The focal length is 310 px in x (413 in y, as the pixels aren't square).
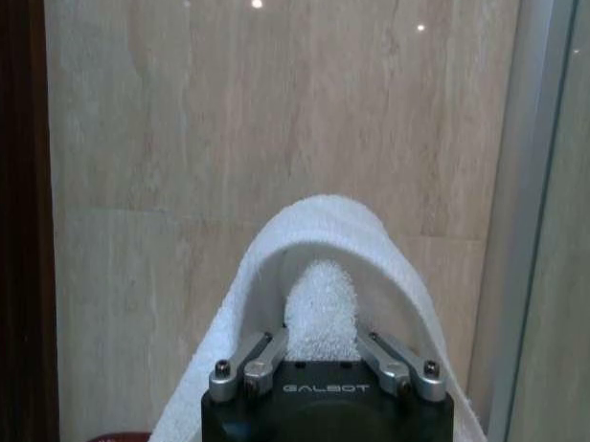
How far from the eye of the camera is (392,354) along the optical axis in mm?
143

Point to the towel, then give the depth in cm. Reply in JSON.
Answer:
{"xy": [322, 238], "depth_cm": 16.8}

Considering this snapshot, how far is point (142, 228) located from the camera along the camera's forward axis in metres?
0.347

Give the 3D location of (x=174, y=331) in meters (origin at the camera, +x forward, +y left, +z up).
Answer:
(0.364, 0.141, -0.097)

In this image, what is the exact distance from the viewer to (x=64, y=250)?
0.344m

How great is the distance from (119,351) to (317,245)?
310 mm

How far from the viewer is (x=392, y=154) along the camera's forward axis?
36.2 cm

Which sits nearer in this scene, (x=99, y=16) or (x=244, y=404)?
(x=244, y=404)

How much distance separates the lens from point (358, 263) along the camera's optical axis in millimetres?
165

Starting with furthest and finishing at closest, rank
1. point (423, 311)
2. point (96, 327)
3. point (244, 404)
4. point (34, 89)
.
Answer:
point (96, 327) > point (34, 89) > point (423, 311) > point (244, 404)

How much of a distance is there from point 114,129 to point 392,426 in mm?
343

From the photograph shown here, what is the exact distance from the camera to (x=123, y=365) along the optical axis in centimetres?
36.5

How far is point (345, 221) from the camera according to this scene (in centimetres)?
18.0

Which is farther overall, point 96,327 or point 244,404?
point 96,327

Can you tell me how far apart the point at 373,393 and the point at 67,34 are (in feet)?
1.249

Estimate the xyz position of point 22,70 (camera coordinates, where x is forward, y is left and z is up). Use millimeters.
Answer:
(298, 259, 108)

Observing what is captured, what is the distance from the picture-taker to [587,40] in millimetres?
334

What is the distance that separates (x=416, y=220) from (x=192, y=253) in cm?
26.7
